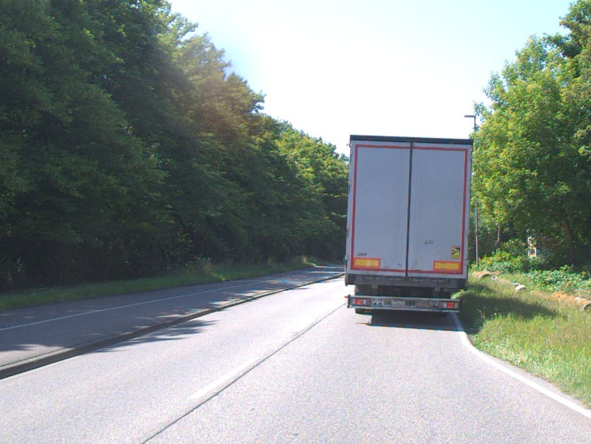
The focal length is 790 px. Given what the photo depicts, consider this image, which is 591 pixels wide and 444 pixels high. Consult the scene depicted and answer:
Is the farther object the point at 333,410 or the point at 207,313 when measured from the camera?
the point at 207,313

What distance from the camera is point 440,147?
52.0 ft

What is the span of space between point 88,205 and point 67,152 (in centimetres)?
211

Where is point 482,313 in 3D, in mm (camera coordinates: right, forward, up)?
(4160, 17418, -1936)

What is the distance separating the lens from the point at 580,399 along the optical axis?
800cm

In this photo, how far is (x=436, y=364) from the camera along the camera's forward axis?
10.6 meters

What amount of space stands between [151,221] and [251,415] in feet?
109

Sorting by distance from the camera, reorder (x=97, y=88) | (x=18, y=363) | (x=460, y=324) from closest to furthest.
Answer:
(x=18, y=363)
(x=460, y=324)
(x=97, y=88)

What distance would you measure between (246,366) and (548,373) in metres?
3.84

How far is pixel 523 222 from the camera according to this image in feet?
127

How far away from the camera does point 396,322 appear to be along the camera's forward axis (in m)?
16.4

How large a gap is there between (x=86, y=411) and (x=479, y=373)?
15.6 ft

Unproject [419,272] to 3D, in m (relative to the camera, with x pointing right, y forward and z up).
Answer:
(2.48, 15.84, -0.96)

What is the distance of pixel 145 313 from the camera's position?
65.3ft

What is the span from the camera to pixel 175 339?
49.5ft

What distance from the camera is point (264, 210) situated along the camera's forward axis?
59105 millimetres

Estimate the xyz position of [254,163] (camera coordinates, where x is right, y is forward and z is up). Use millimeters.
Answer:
(-2798, 55654, 3859)

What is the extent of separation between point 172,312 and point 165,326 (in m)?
2.96

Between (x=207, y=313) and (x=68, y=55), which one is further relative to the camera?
(x=68, y=55)

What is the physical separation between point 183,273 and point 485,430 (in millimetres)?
34812

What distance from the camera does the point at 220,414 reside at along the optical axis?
7.39 meters

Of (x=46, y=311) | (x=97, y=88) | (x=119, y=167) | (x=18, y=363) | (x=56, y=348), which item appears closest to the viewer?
(x=18, y=363)

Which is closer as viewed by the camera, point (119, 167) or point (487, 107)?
point (119, 167)
